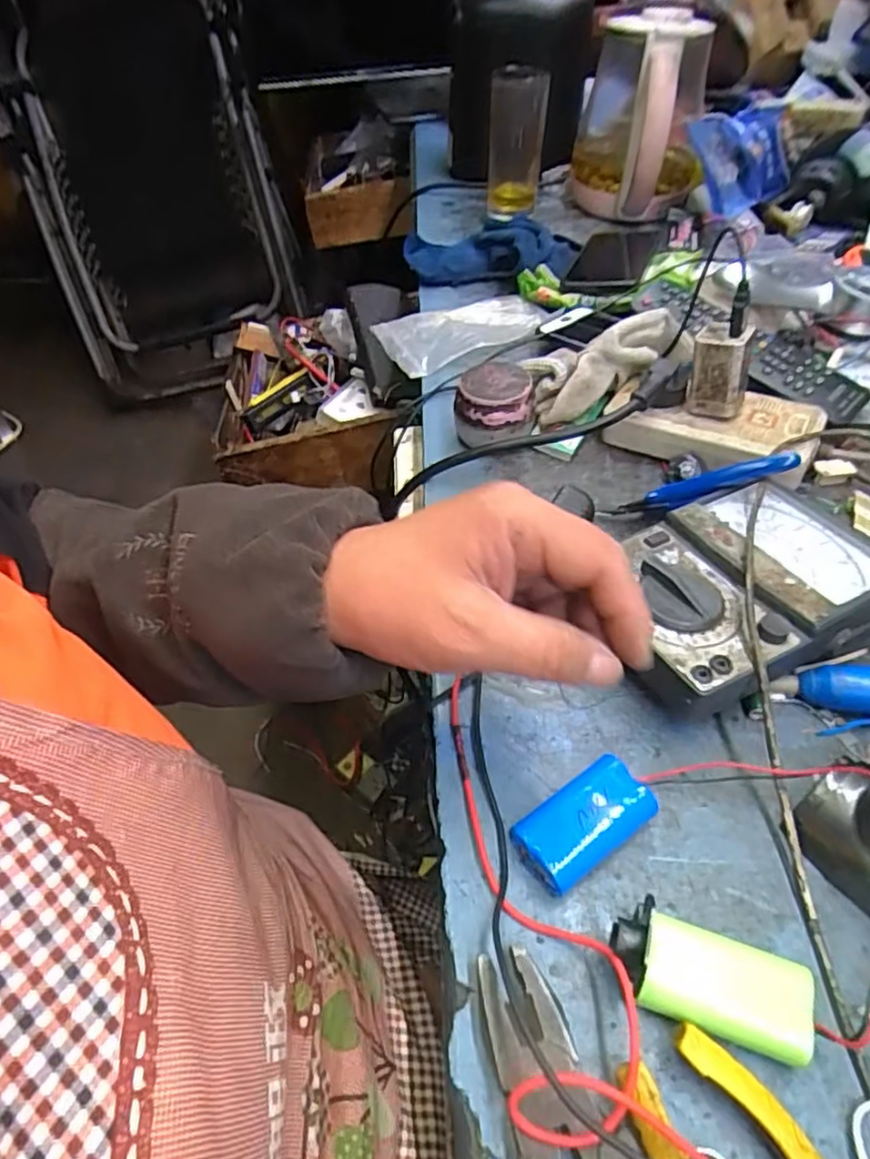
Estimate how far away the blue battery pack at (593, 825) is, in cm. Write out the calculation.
Edge pixels: (531, 870), (638, 780)
True size across the view ≈ 6.8 cm
Size in the image = √((638 − 531)² + (870 − 780)²) = 140 px
Focal length ≈ 670 px
Depth = focal length × true size / size in the image = 670 × 6.8 / 140 = 32.5 cm
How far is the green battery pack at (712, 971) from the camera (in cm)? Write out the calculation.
Edge pixels: (609, 937), (815, 1030)
True size across the view ≈ 9.3 cm
Size in the image = √((815 − 609)² + (1030 − 937)²) = 226 px
Depth = focal length × true size / size in the image = 670 × 9.3 / 226 = 27.6 cm
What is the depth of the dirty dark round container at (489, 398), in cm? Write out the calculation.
Edge pixels: (492, 359), (492, 443)
True size across the view ≈ 6.5 cm
Size in the image = 443 − 359 = 84 px
Depth = focal length × true size / size in the image = 670 × 6.5 / 84 = 51.8 cm
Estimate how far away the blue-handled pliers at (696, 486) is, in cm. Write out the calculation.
Edge pixels: (613, 514), (799, 454)
True size across the view ≈ 12.9 cm
Size in the image = √((799 − 613)² + (514 − 454)²) = 195 px
Depth = focal length × true size / size in the image = 670 × 12.9 / 195 = 44.3 cm
